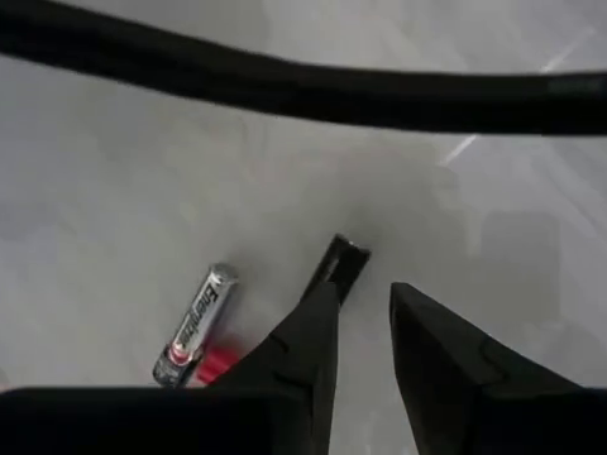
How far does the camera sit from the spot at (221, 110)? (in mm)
144 mm

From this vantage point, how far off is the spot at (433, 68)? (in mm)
129 mm

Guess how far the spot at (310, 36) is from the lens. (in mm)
136 mm

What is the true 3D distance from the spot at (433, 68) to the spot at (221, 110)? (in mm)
72 mm

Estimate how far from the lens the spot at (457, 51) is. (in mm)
127 mm

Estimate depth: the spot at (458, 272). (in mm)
135 mm

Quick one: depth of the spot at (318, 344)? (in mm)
70 mm

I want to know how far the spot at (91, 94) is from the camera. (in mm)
153 mm

